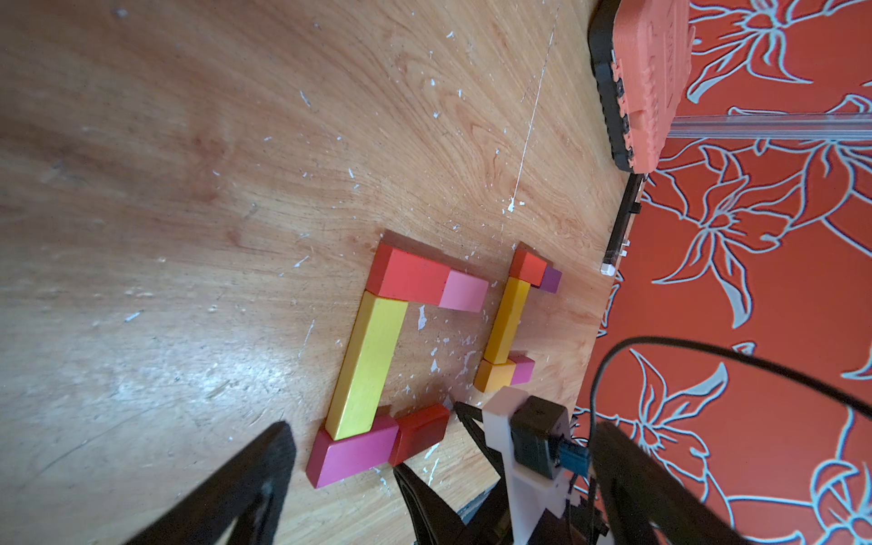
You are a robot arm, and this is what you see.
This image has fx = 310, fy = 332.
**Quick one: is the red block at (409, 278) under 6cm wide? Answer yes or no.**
Yes.

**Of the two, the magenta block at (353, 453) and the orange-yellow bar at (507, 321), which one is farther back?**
The orange-yellow bar.

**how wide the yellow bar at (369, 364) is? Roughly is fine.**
3cm.

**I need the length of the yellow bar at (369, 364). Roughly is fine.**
9cm.

